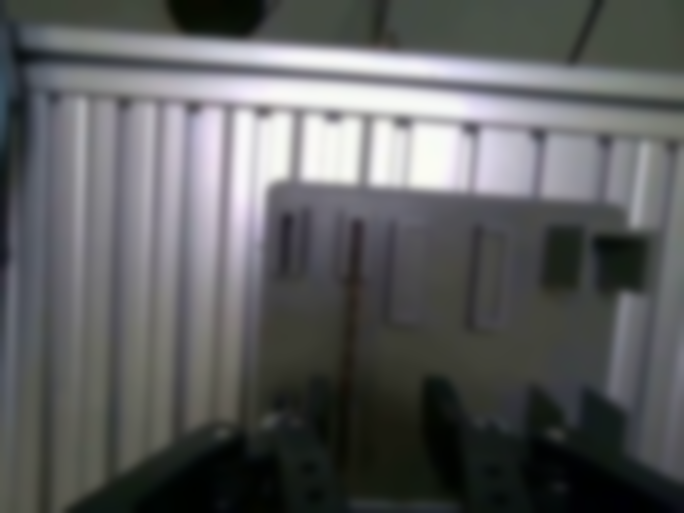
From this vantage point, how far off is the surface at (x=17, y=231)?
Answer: 241 mm
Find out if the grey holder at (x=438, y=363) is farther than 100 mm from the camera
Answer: yes
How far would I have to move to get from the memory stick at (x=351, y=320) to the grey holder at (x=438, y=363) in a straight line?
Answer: 57 mm
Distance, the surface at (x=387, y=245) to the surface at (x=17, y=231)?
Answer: 213 mm
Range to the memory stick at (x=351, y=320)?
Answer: 236 mm
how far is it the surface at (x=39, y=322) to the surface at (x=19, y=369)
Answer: 31 mm
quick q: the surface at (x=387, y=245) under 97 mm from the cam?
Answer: no
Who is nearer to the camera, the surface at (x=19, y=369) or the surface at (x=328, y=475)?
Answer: the surface at (x=328, y=475)
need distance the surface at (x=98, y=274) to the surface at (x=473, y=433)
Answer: 227 mm
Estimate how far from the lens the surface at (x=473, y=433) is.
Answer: 103 mm
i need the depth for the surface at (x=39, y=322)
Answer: 245 mm
